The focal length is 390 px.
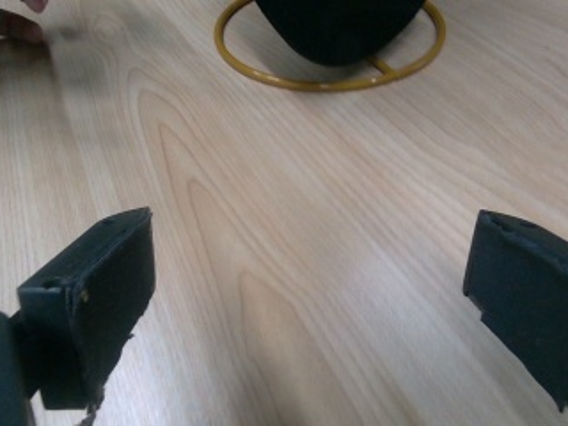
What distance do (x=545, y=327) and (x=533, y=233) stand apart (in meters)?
0.019

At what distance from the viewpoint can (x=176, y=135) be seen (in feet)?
0.683

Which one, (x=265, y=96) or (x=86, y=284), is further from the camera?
(x=265, y=96)

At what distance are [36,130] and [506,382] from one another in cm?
25.5

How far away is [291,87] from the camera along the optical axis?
0.752 ft

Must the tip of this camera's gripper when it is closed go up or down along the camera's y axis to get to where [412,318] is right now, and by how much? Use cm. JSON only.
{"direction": "down", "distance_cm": 3.2}

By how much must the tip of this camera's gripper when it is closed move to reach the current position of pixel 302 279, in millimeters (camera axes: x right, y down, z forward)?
(2, 20, 39)

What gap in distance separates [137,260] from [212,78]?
187 mm

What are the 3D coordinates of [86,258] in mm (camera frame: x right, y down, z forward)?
(-35, 8, 68)

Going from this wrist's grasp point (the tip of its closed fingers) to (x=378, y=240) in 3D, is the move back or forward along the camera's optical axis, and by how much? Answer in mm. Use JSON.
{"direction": "forward", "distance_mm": 50}

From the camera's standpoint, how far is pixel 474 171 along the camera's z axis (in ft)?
0.607

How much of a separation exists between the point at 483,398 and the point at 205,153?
0.514 ft

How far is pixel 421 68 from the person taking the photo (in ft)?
0.786

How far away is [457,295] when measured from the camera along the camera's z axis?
146 mm

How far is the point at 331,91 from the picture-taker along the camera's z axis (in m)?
0.228

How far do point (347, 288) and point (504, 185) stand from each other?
0.093 meters

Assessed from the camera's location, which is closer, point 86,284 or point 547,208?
point 86,284

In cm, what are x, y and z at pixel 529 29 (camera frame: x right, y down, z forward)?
(16.6, -12.5, 26.5)

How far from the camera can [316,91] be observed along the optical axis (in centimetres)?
22.8

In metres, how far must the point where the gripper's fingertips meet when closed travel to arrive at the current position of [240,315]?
0.049

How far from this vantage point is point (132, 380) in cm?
12.9

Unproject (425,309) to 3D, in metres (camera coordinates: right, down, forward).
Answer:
(0.051, 0.035, 0.143)

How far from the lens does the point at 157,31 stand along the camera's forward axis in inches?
11.24

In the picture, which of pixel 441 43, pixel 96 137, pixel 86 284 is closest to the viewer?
pixel 86 284

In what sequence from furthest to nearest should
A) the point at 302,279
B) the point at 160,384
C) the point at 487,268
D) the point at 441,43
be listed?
the point at 441,43 → the point at 302,279 → the point at 160,384 → the point at 487,268

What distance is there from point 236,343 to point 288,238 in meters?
0.049

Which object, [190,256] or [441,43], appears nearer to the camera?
[190,256]
